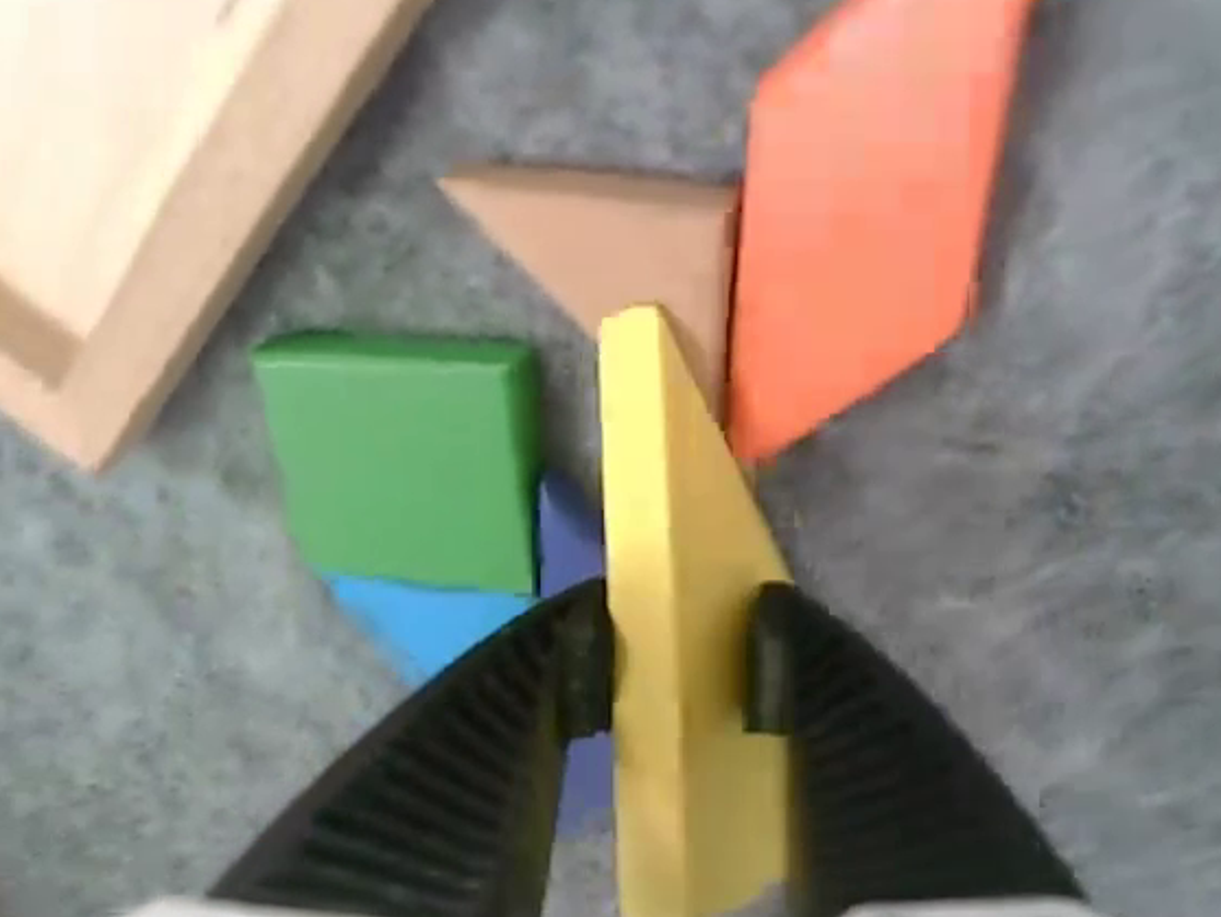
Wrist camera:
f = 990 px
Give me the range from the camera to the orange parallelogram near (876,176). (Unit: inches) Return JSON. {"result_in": 4.4}
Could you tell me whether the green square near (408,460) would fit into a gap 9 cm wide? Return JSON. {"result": true}
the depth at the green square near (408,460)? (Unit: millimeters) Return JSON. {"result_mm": 140}
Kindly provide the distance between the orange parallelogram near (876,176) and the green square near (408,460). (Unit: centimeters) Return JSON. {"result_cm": 7.4}
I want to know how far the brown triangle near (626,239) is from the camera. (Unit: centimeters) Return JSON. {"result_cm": 12.1}
